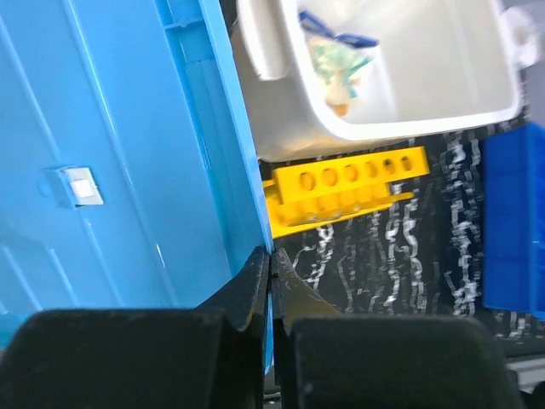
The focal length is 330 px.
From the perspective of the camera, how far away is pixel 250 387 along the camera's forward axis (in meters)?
0.065

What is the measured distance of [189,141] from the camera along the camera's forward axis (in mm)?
146

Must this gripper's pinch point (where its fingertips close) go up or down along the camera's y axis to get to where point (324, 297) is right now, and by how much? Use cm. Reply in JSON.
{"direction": "down", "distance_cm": 10.6}

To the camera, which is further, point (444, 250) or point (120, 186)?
point (444, 250)

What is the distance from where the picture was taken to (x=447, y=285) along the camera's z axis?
57.3 cm

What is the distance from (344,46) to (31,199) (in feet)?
1.361

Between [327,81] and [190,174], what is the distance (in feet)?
1.198

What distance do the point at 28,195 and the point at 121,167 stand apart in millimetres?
55

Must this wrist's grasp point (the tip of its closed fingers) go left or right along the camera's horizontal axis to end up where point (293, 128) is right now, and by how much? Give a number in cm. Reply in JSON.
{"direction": "right", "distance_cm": 2.2}

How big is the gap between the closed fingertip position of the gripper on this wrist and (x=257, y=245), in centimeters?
0.7

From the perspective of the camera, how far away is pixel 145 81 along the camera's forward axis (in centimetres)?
14.0

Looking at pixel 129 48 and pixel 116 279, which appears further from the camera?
pixel 116 279

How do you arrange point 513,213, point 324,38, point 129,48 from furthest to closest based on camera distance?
point 513,213 → point 324,38 → point 129,48

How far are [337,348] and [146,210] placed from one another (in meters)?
0.147

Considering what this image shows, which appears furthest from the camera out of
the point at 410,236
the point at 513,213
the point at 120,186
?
the point at 513,213

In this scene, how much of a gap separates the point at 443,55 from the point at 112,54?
0.493 m

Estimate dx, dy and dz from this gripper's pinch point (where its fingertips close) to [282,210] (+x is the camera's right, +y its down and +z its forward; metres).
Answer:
(0.013, -0.016, 0.281)

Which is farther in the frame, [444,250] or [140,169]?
[444,250]

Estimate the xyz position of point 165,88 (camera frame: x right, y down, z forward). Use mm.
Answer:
(-46, -50, 140)

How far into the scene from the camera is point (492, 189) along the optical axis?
2.078 feet

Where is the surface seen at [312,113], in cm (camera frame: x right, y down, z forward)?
(3.2, -7.8, 27.6)

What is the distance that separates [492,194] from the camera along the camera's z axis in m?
0.631

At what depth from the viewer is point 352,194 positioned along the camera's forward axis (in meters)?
0.424

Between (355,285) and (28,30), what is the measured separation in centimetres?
45.4

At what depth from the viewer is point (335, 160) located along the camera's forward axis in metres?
0.384

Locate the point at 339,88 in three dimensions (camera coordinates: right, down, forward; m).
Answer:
(0.091, -0.166, 0.461)

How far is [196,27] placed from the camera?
0.126m
